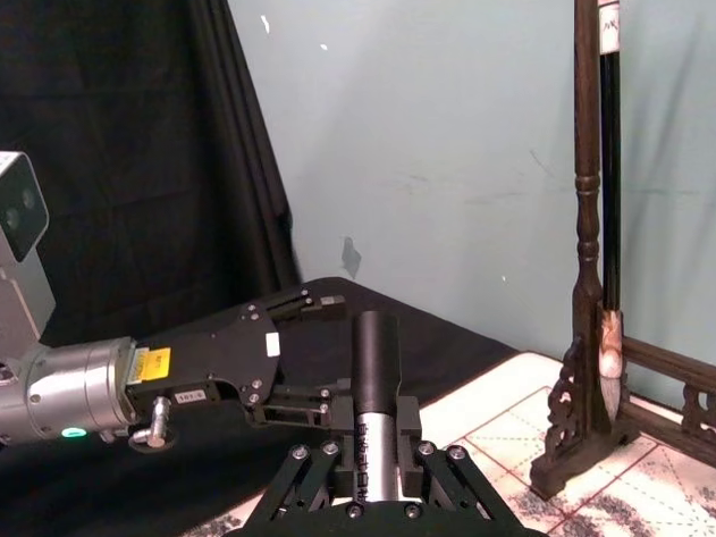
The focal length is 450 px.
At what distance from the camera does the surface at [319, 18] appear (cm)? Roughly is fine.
Looks like 61 cm.

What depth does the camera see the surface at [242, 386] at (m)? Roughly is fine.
Roughly 0.27 m.

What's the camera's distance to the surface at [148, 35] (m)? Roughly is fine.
0.76 m.

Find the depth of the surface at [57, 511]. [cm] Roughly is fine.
35 cm.

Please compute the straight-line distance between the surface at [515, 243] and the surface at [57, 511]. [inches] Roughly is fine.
About 19 in apart.

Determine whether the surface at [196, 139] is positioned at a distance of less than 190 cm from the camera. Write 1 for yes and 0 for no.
1

